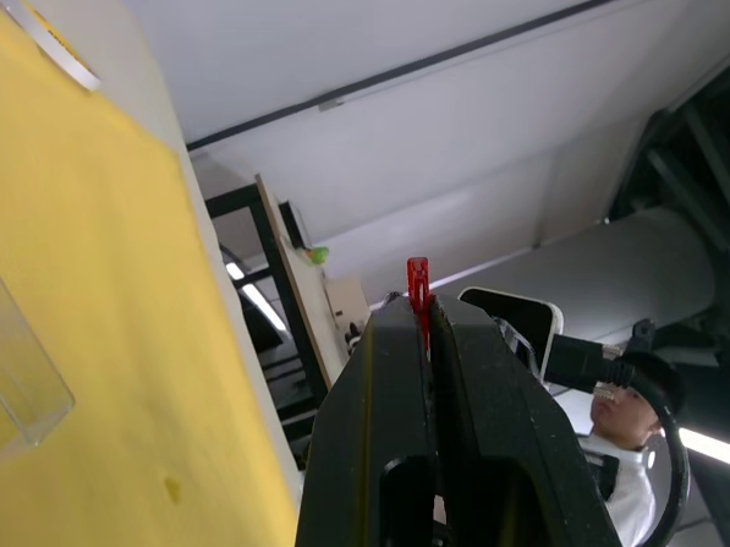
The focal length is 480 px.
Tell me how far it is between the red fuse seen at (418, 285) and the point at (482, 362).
28mm
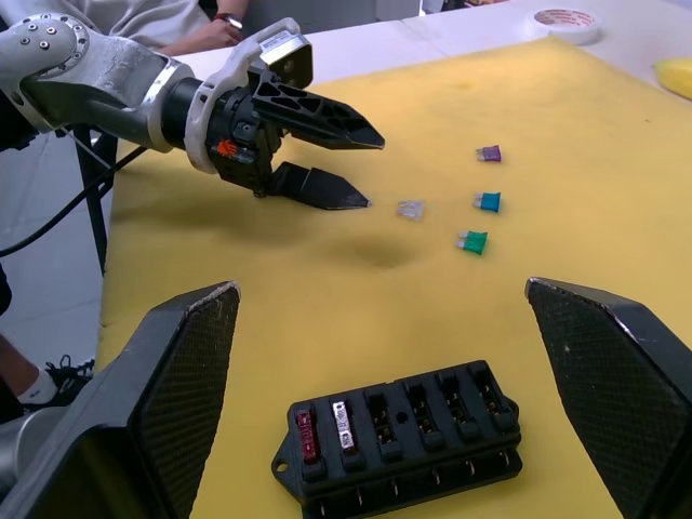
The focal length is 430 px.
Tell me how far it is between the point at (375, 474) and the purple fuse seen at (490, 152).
272mm
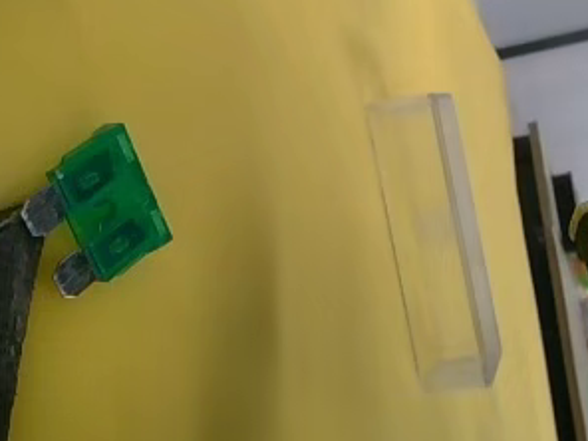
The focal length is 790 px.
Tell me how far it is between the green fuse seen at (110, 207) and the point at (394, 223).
159mm
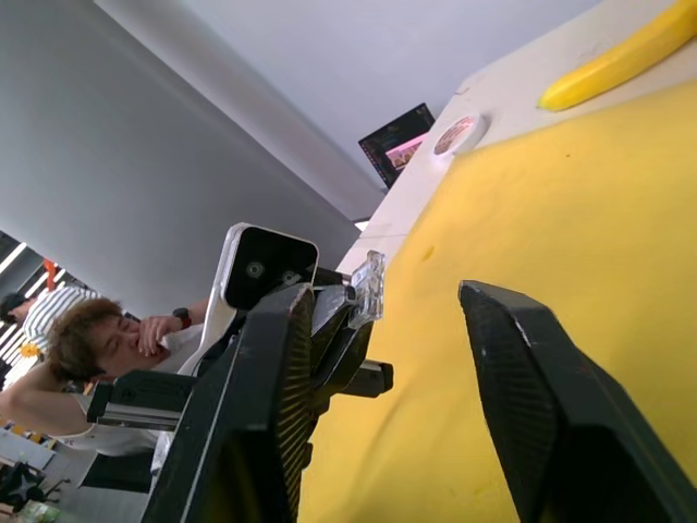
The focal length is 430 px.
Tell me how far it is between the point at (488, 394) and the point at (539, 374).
25mm
